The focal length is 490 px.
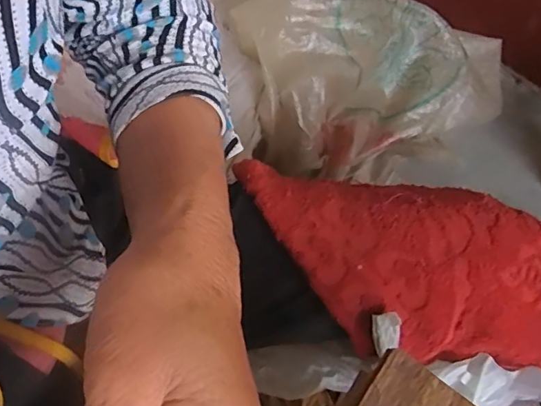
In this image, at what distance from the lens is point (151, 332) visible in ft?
0.52

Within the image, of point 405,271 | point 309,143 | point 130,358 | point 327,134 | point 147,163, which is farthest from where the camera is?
point 327,134

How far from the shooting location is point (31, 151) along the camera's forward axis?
0.22 metres

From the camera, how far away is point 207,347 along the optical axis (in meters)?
0.16

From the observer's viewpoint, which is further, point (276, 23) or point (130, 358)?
point (276, 23)

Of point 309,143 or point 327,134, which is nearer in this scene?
point 309,143

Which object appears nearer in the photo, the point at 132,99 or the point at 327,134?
the point at 132,99

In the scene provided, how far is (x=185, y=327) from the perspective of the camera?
0.16 meters

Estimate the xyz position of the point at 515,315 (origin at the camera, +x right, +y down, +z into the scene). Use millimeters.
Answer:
(187, 86, 404)

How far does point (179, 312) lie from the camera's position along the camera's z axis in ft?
0.54

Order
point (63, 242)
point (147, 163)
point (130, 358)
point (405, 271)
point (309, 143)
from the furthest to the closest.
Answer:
point (309, 143), point (405, 271), point (63, 242), point (147, 163), point (130, 358)

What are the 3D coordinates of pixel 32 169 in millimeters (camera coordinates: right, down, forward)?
(-113, -16, 224)

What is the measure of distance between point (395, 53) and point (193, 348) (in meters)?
0.74

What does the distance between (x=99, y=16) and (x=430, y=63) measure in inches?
26.53

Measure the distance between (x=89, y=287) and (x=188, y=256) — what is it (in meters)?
0.16

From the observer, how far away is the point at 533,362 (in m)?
0.40

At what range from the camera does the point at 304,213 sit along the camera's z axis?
0.41 metres

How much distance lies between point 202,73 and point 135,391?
16.3 centimetres

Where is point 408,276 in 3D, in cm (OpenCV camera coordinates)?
(10.4, 5.5, 39.3)

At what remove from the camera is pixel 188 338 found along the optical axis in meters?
0.16

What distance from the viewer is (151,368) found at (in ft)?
0.50

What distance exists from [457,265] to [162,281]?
0.947ft
